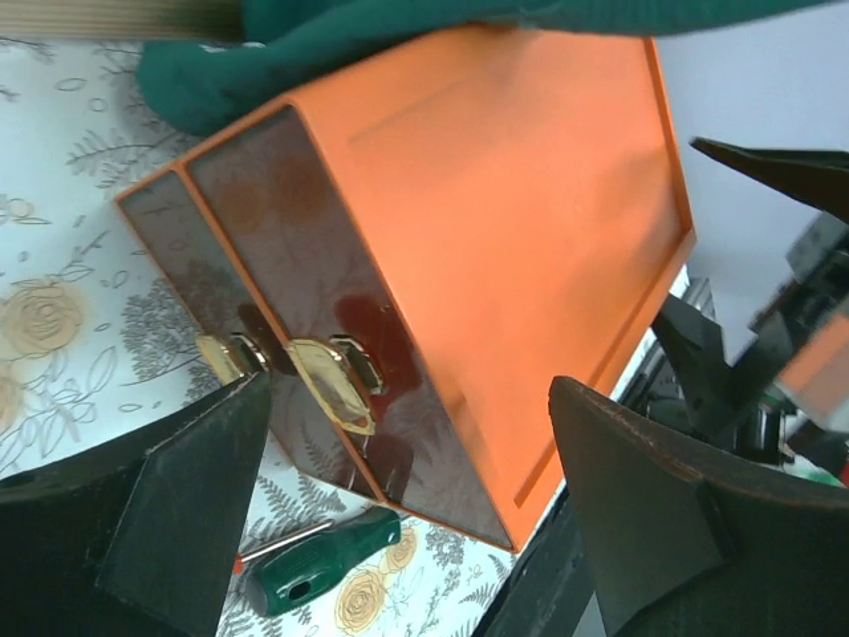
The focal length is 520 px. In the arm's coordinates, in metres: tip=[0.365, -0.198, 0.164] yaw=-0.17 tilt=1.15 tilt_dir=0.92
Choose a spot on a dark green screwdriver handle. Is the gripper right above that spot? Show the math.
Dark green screwdriver handle: pixel (308, 569)
Spot straight below the gripper: (361, 383)
Error right in the picture ≈ 0.049 m, ignoring height (the point only appears left of the landing spot because of the viewpoint)
Error up in the picture ≈ -0.098 m
Picture right, in the arm's axes = (cos(yaw), sin(yaw)) = (cos(-0.17), sin(-0.17)) = (0.986, -0.169)
Picture up, in the arm's axes = (-sin(yaw), cos(yaw)) = (0.169, 0.986)
Move = error right * picture right + error up * picture up = 0.049 * (0.986, -0.169) + (-0.098) * (0.169, 0.986) = (0.032, -0.105) m
Goal = tip + move = (0.365, -0.198) + (0.032, -0.105) = (0.397, -0.303) m
Distance to move = sqrt(0.032^2 + (-0.105)^2) = 0.110 m
Lined up (within 0.02 m)? 0.110 >= 0.02, so no
